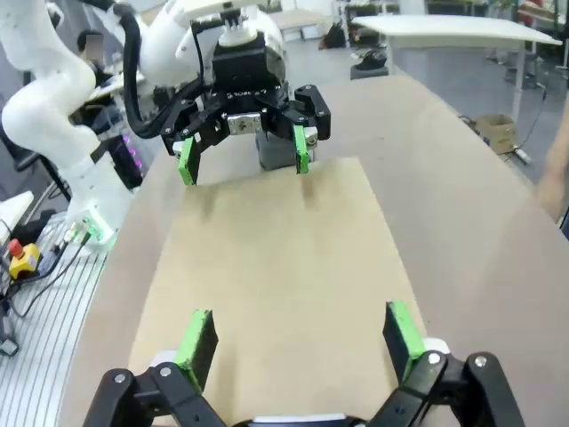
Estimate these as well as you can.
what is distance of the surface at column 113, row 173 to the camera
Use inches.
Depth: 25.1 in.
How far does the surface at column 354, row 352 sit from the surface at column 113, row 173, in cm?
My estimate is 65.3 cm.
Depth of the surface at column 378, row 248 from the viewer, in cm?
I'd say 22.3 cm.
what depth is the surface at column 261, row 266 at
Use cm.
Depth: 22.9 cm.
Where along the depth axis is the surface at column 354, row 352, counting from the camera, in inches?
Estimated at 6.6 in.
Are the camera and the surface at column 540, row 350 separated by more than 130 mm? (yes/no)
Yes
